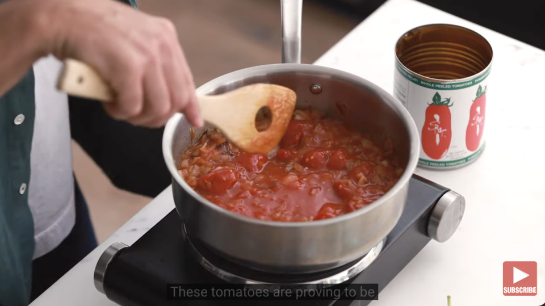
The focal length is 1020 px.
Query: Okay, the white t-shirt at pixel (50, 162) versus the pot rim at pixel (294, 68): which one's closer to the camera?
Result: The pot rim
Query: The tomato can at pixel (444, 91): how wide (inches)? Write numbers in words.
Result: Four inches
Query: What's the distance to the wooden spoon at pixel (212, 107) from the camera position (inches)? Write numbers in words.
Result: Thirty-seven inches
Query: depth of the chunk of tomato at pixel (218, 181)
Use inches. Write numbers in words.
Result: Thirty-nine inches
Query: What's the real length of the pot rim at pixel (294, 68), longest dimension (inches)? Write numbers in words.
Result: Nine inches
